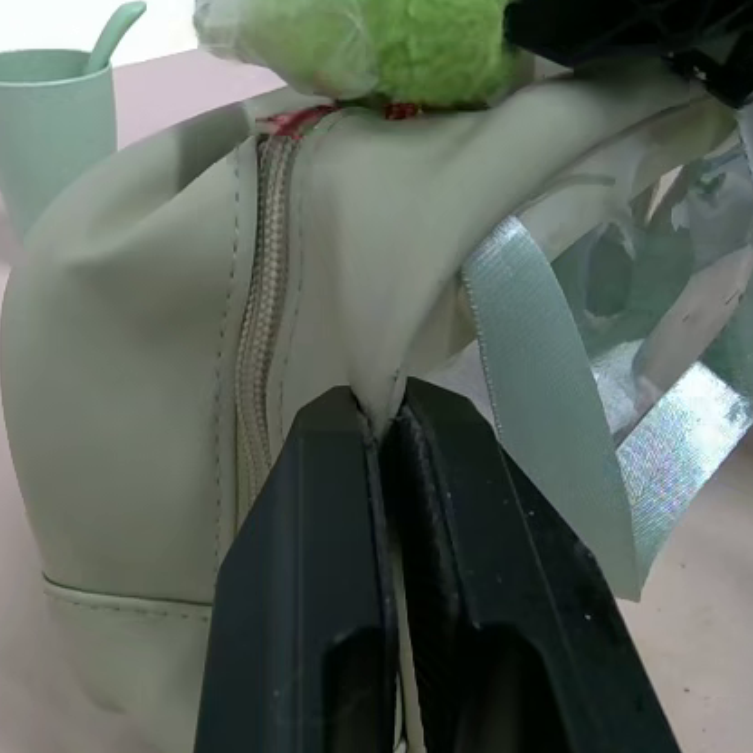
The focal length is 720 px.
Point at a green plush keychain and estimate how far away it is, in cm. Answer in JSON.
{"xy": [382, 19], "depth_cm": 10.9}
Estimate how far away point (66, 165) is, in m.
0.349
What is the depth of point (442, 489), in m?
0.069
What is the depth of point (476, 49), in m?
0.113
